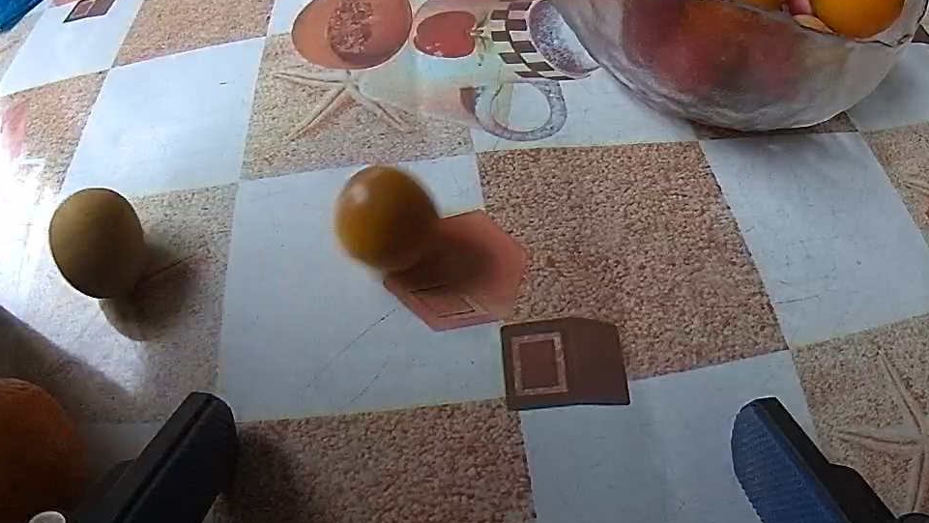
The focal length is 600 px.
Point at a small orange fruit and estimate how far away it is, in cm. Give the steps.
Location: (386, 215)
Endpoints: (340, 192), (429, 245)
Span in the image = √((429 - 340)² + (245 - 192)²) = 104 px
True span ≈ 2.2 cm
Depth = focal length · true span / span in the image = 600 · 2.2 / 104 = 12.7 cm
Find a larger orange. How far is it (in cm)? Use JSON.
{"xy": [4, 469], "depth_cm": 7.5}
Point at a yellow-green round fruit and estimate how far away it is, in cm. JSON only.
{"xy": [96, 242], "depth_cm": 11.9}
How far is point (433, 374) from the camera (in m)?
0.120
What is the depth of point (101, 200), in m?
0.123
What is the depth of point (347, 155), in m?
0.156
